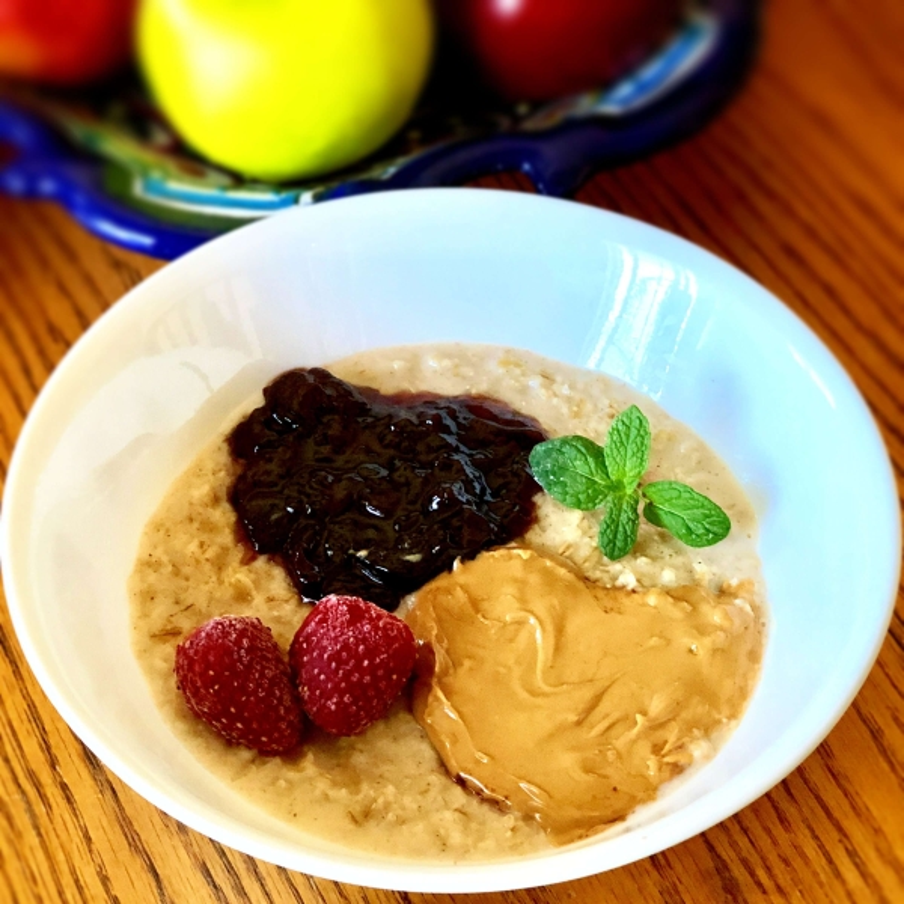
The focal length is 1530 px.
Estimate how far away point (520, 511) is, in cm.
29.8
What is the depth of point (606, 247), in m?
0.312
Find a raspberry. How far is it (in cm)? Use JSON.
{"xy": [240, 684], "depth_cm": 25.9}
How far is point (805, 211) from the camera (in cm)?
36.0
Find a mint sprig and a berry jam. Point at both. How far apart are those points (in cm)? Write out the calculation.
Mint sprig: pixel (623, 490), depth ≈ 29.1 cm
Berry jam: pixel (377, 482), depth ≈ 29.6 cm
Gap across the image ≈ 4.7 cm
Depth gap = 29.6 - 29.1 = 0.5 cm
Distance = √(gap across the image² + depth gap²) = √(4.7² + 0.5²) = 4.7 cm
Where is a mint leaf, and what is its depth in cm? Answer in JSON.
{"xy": [684, 513], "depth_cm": 28.8}
